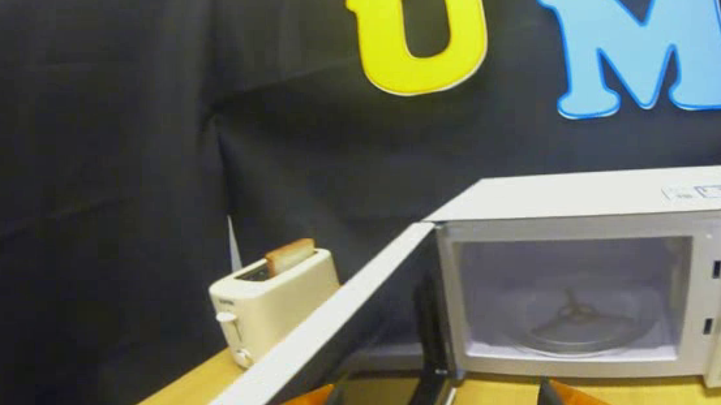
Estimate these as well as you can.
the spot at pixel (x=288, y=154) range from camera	98.0 cm
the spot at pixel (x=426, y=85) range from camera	79.5 cm
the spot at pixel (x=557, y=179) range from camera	58.4 cm
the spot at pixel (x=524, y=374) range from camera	43.2 cm
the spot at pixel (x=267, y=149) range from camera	100.5 cm
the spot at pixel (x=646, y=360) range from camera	35.6 cm
